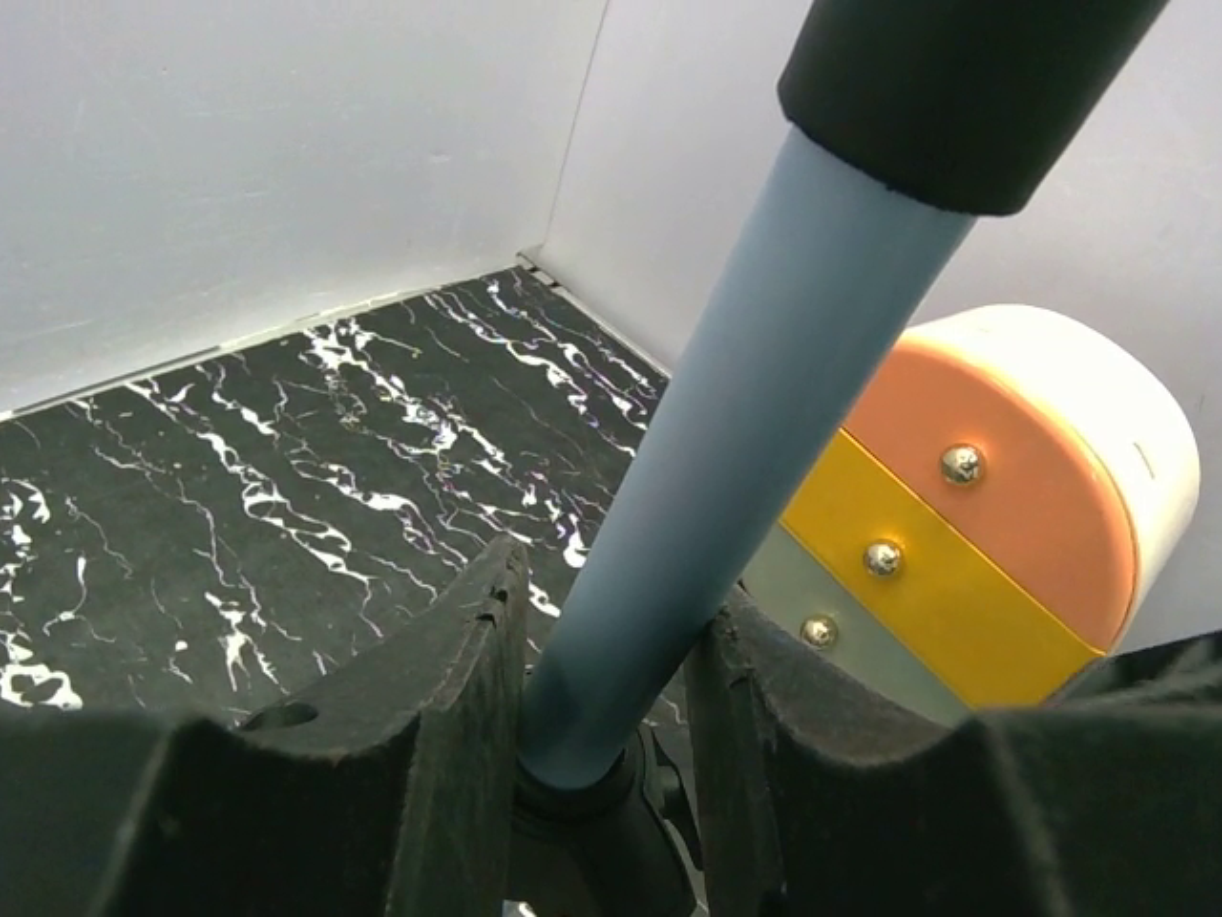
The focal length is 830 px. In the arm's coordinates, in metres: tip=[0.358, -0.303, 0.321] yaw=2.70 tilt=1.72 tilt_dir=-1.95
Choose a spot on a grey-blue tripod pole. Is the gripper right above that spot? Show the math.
Grey-blue tripod pole: at (940, 90)
Where the gripper would land: below the picture
Gap right in the picture ≈ -0.006 m
Gap up in the picture ≈ -0.029 m, ignoring height (the point only appears above the landing spot because of the viewpoint)
Picture right, in the arm's axes = (cos(yaw), sin(yaw)) = (cos(2.70), sin(2.70)) = (-0.904, 0.427)
Picture up, in the arm's axes = (-sin(yaw), cos(yaw)) = (-0.427, -0.904)
Move = gap right * picture right + gap up * picture up = -0.006 * (-0.904, 0.427) + (-0.029) * (-0.427, -0.904) = (0.018, 0.024) m
New position = tip + move = (0.358, -0.303) + (0.018, 0.024) = (0.376, -0.279) m
Length of the move = sqrt(0.018^2 + 0.024^2) = 0.030 m
Lined up (within 0.02 m)? 0.030 >= 0.02, so no
